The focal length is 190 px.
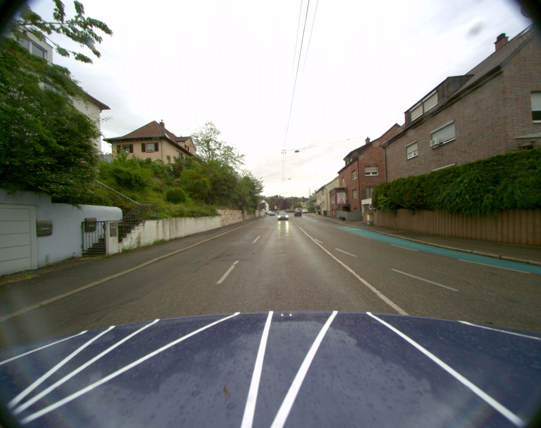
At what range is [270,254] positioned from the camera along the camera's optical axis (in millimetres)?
7934

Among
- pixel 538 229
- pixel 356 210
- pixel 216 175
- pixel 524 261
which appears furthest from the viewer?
pixel 356 210

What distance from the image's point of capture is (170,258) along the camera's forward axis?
8166 mm

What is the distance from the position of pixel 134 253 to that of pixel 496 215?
55.1 ft

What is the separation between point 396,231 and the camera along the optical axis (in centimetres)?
1452

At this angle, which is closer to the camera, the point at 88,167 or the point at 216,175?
the point at 88,167

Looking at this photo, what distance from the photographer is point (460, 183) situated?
31.2ft

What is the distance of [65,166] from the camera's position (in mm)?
6725

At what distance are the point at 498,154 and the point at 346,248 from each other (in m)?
9.87

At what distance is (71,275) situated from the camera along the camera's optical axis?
594 centimetres

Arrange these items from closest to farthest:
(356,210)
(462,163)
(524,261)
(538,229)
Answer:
(524,261) → (538,229) → (462,163) → (356,210)

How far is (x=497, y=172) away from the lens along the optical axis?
27.3 feet

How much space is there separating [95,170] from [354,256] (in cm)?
1086

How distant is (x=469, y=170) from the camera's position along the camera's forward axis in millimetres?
9217

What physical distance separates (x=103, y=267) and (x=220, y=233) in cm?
980

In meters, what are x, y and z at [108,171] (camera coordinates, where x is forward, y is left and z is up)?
(11.31, 9.70, 2.67)

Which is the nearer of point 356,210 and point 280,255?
point 280,255

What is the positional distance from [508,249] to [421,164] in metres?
9.48

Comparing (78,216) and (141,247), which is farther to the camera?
(141,247)

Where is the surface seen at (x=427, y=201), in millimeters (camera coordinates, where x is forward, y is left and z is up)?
(11408, -9373, 898)

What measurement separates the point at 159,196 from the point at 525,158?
21.2 m

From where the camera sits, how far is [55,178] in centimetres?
628

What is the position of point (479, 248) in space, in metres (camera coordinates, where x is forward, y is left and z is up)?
(8.33, -9.13, -1.43)
